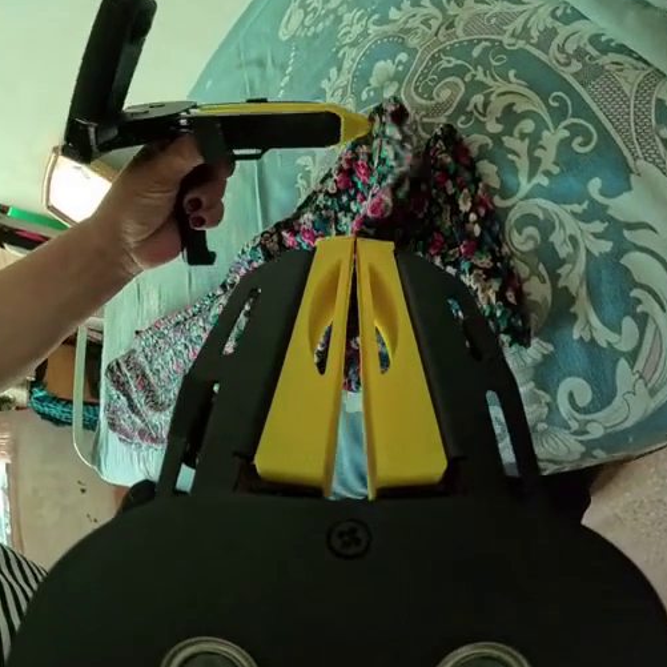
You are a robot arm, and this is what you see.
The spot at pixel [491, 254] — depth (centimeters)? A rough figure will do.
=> 21 cm.
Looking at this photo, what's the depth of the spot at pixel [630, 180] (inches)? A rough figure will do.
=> 6 in.
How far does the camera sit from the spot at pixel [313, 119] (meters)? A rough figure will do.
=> 0.22 m.
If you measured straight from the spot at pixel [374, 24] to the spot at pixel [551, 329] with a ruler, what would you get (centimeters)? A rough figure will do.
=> 38 cm.
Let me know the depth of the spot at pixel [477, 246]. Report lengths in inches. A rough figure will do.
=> 9 in.
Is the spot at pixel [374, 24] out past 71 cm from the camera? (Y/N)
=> N.
